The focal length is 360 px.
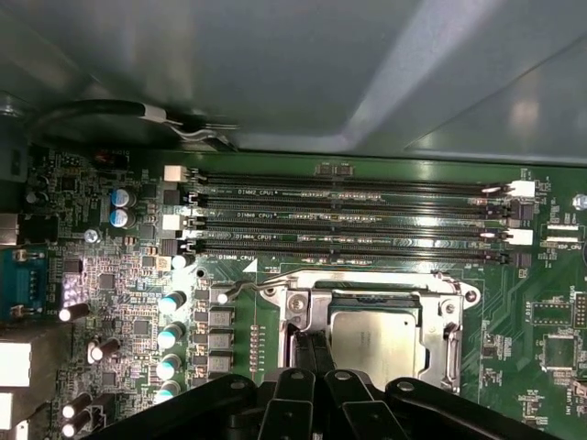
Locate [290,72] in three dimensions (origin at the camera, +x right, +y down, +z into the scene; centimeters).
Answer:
(0.0, -4.1, 9.6)

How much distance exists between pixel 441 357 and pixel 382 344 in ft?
0.094

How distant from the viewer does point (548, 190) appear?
174 mm

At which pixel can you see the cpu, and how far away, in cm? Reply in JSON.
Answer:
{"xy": [376, 342], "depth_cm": 16.5}

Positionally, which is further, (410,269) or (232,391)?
(410,269)

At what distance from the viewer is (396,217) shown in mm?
170

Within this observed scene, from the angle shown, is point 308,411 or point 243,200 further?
point 243,200

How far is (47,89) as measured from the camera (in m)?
0.105

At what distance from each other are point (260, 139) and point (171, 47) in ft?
0.267

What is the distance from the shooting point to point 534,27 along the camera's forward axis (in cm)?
6.2

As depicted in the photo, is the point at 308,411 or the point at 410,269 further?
the point at 410,269

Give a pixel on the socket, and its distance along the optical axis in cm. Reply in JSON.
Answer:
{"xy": [451, 342], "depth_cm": 16.6}

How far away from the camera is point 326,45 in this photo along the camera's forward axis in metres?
0.081

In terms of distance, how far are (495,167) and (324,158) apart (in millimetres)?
82

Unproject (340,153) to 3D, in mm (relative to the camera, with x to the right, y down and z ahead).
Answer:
(23, -34, 171)

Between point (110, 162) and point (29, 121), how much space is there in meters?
0.049

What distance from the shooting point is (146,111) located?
0.401 ft

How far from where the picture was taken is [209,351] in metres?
0.169

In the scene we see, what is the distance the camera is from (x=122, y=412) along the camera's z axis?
0.561 feet
